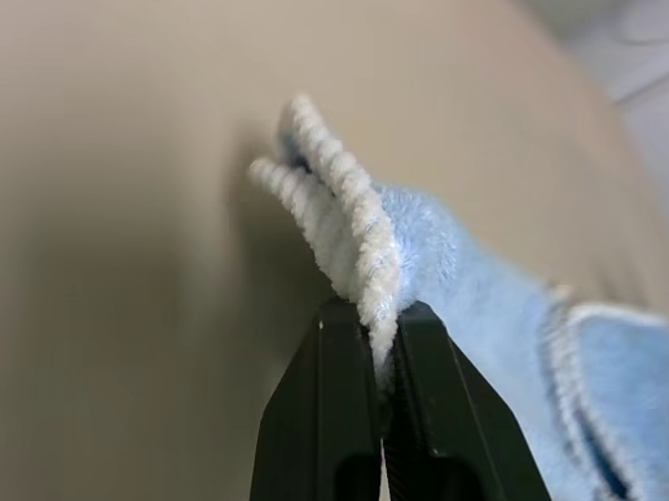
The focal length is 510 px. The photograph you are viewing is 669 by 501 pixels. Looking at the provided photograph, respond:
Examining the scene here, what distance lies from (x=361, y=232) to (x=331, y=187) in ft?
0.055

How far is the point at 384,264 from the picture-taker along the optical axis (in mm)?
84

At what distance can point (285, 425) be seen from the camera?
0.204ft

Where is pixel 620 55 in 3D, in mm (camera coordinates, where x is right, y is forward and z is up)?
(515, 944, 353)

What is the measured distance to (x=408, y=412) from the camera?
2.62 inches

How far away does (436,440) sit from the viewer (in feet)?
0.203

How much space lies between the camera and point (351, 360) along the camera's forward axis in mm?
68

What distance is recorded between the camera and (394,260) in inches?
3.33

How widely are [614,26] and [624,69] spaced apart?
8.3 centimetres

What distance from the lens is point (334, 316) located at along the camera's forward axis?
0.247 ft

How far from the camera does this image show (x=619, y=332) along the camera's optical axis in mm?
279

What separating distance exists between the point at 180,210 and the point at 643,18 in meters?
1.065

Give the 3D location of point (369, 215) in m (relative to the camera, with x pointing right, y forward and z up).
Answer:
(0.006, 0.088, 0.006)

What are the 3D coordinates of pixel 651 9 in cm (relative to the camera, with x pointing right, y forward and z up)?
(56.0, 92.9, 42.6)

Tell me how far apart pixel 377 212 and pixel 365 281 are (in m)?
0.014

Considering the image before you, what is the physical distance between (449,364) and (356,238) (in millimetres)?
28

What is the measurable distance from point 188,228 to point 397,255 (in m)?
0.078

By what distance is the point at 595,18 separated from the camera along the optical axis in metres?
0.963
